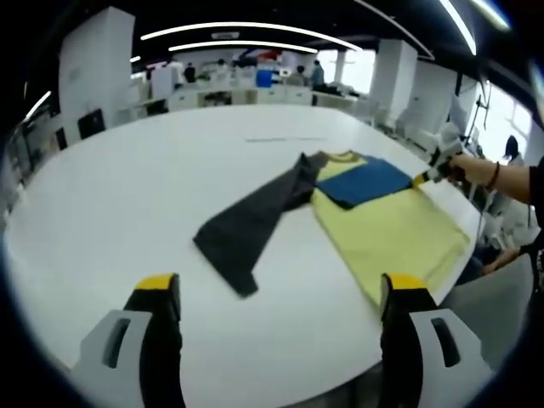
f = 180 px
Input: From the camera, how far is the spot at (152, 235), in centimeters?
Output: About 22 cm.
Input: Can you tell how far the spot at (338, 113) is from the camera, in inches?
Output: 41 in or so.
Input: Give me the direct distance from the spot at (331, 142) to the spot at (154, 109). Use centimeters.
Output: Roughly 285 cm.
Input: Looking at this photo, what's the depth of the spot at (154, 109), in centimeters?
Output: Estimated at 204 cm.
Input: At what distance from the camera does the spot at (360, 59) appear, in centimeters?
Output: I'd say 362 cm.
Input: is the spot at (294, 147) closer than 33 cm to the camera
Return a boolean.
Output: False
